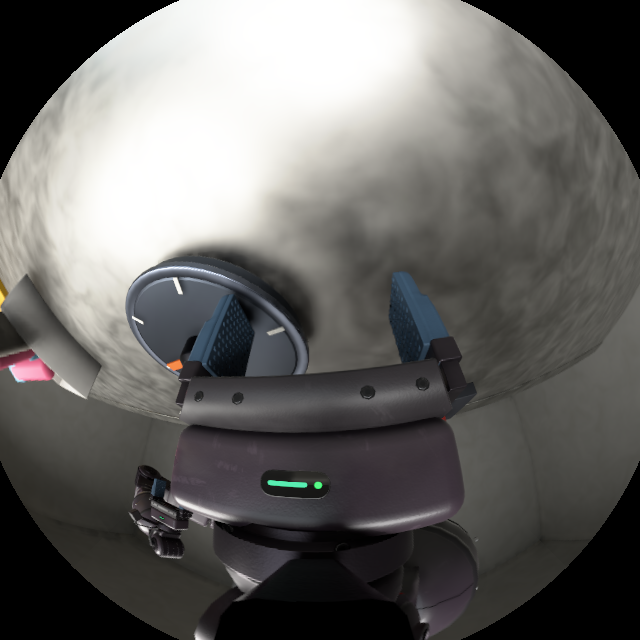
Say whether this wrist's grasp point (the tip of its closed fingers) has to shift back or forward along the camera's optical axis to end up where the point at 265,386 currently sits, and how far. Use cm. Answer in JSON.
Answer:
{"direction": "back", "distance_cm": 6.4}

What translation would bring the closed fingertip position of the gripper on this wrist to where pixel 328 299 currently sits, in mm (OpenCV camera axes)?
(10, -7, 34)

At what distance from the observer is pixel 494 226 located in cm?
11.0

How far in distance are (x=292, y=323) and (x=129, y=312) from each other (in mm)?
154

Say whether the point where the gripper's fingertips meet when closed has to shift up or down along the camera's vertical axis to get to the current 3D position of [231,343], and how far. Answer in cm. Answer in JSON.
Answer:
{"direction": "down", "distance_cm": 2.2}

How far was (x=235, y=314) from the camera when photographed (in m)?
0.121

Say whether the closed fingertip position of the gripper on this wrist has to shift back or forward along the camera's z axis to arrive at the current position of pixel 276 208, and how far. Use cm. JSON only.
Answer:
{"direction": "back", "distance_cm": 1.8}

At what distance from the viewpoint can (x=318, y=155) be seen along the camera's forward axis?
90 mm

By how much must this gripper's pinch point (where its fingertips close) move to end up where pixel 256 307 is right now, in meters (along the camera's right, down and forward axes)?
(-0.039, 0.001, 0.006)

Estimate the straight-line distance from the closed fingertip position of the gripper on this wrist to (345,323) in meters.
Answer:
0.061

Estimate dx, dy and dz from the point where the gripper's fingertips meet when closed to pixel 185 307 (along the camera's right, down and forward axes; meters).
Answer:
(-0.098, 0.000, 0.005)

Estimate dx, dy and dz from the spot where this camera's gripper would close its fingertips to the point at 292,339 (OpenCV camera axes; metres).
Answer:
(-0.018, 0.024, 0.030)

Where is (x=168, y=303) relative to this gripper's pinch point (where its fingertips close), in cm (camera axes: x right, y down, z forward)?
(-11.3, -0.4, 0.1)

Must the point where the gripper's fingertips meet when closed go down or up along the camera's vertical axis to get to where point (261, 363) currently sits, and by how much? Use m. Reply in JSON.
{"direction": "down", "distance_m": 0.049}

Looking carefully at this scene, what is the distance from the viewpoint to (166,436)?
10.823ft

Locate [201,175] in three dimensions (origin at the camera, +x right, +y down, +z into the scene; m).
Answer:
(-0.071, -0.087, 0.092)

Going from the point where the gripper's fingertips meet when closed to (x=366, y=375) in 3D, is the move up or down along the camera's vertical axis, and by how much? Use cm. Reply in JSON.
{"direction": "down", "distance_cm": 2.7}

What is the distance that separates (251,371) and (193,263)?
0.402 feet

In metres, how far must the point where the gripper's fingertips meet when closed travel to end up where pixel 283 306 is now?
0.024

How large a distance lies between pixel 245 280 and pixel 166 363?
17.1 cm
